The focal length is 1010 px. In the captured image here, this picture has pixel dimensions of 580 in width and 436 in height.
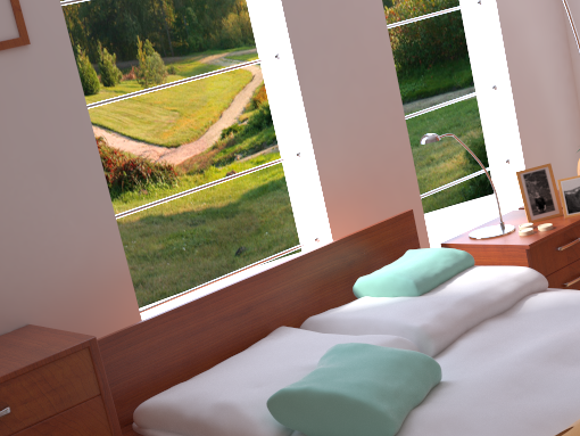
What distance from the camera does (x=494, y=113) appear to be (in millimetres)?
4649

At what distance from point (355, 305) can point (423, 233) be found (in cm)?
95

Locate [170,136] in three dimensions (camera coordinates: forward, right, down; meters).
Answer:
(5.78, -0.69, -0.47)

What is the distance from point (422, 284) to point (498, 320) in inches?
10.5

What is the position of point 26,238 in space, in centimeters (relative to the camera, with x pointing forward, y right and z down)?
(302, -80, 6)

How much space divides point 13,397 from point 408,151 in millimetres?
2102

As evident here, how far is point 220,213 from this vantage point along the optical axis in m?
5.97

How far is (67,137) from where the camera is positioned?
123 inches

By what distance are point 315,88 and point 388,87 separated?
0.39 meters

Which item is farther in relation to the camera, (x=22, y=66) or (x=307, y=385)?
(x=22, y=66)

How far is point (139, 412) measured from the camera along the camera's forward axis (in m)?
2.84

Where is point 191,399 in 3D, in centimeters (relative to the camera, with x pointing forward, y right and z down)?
(276, -27, 50)

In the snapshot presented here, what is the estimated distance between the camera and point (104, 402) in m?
2.73

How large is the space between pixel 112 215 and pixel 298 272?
2.16ft

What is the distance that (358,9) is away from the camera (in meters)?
3.94

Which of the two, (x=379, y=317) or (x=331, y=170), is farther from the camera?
(x=331, y=170)

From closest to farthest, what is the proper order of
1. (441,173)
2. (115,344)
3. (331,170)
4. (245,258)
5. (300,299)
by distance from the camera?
1. (115,344)
2. (300,299)
3. (331,170)
4. (245,258)
5. (441,173)

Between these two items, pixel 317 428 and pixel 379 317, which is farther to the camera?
pixel 379 317

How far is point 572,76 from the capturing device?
15.9 feet

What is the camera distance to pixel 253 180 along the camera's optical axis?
19.9 ft

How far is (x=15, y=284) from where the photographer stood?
2.99 m

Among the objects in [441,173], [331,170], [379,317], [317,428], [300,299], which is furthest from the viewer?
[441,173]

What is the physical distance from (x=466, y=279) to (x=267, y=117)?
2.96 metres
